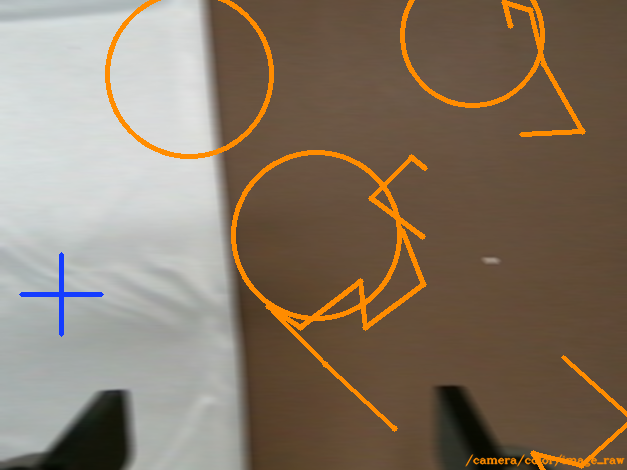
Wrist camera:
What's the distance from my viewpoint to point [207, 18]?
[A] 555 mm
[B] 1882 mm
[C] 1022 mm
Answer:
A
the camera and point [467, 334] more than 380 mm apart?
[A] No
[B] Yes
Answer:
B
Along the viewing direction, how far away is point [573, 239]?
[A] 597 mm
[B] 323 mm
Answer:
A
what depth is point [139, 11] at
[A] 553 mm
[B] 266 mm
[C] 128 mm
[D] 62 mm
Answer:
A
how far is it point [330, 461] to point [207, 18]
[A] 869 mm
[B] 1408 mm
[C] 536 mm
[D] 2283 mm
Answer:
C
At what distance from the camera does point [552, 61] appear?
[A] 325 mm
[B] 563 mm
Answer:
B
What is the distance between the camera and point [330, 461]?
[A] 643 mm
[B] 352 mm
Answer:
A
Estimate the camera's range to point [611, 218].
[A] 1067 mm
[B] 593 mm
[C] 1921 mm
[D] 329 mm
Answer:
B
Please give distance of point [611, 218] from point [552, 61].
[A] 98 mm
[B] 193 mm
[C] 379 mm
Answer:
B
